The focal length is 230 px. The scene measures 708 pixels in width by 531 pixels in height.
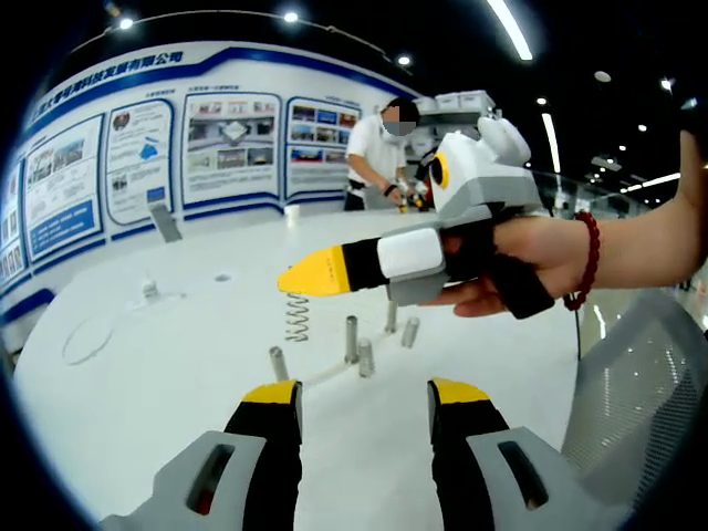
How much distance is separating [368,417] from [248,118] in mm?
2370

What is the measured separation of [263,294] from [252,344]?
13.9 cm

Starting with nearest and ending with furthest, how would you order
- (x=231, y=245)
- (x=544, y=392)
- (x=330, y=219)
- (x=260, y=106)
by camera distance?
(x=544, y=392) → (x=231, y=245) → (x=330, y=219) → (x=260, y=106)

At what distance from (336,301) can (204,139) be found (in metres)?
2.079

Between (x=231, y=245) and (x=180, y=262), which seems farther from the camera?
(x=231, y=245)

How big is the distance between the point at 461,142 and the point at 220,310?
391 mm

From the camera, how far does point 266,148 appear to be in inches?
74.83

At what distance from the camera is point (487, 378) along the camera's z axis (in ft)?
0.708

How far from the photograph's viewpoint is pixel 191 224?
166.5cm

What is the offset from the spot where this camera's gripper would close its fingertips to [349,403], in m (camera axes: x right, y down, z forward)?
(-0.014, 0.066, 0.081)

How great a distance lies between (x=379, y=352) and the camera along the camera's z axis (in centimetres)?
26.8

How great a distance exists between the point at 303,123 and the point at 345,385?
2528mm

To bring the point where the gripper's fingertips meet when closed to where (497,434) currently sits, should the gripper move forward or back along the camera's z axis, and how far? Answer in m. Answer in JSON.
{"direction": "back", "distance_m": 0.059}

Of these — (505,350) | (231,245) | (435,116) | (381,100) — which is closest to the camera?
(505,350)

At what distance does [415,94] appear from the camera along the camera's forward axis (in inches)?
113.78

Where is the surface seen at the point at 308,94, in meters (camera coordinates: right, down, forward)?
(-0.552, -1.867, 1.922)

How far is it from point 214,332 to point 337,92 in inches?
111.47

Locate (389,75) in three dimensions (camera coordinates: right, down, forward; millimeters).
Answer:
(421, -2775, 2457)

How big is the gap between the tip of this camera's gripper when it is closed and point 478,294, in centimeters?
9.7

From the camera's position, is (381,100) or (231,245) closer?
(231,245)

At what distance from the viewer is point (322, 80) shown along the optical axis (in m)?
1.941

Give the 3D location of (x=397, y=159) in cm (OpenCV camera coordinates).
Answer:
(26.6, -79.1, 152.2)

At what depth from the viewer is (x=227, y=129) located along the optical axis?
5.157 ft

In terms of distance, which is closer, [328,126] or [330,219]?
[330,219]

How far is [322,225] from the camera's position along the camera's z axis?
0.982 m

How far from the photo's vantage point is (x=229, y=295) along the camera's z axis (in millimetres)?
379

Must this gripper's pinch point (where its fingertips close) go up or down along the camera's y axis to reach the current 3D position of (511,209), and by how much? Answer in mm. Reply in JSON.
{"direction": "up", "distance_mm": 97}
